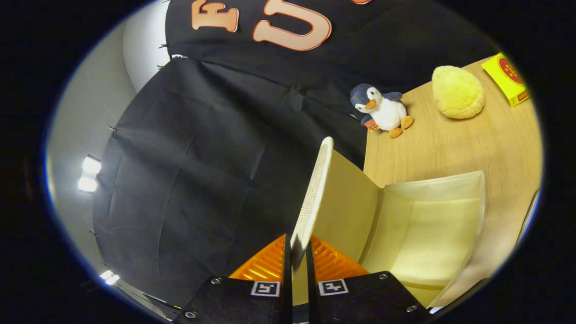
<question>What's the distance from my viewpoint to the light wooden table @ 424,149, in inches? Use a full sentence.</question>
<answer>Looking through the camera, the light wooden table @ 424,149 is about 14.7 inches away.</answer>
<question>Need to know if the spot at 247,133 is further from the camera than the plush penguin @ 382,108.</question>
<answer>Yes.</answer>
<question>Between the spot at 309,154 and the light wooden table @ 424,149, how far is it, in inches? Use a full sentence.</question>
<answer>The distance from the light wooden table @ 424,149 to the spot at 309,154 is 25.2 inches.</answer>
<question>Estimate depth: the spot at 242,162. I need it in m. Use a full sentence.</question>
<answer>In this image, the depth of the spot at 242,162 is roughly 0.799 meters.</answer>
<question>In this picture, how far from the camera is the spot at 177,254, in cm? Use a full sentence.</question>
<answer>The spot at 177,254 sits 55.7 centimeters from the camera.</answer>
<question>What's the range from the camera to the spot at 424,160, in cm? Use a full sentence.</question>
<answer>The spot at 424,160 has a depth from the camera of 36.5 centimeters.</answer>
